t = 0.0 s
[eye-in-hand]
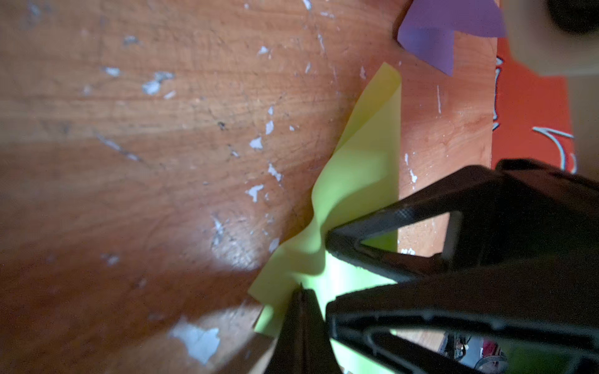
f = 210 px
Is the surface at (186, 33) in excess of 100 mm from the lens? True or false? False.
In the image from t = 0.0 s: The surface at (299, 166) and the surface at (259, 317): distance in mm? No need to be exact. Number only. 60
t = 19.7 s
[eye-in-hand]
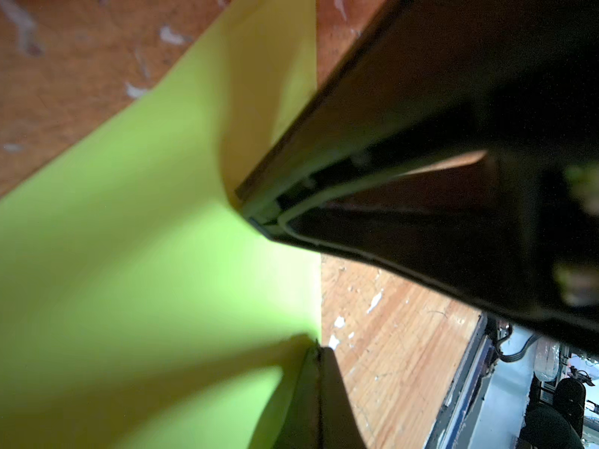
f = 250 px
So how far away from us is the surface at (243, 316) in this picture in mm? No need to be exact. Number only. 77
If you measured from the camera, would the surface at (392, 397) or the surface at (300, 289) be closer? surface at (300, 289)
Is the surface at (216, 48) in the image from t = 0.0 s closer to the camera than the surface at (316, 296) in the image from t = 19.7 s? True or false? True.
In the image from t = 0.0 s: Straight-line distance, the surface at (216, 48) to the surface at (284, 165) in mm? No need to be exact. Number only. 44
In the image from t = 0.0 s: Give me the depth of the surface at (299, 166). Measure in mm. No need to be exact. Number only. 93
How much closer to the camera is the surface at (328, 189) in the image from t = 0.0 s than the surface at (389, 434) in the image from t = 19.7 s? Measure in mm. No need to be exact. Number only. 40
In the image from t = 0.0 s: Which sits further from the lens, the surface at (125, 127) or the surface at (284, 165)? surface at (284, 165)
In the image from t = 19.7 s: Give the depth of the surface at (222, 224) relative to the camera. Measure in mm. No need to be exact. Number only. 70
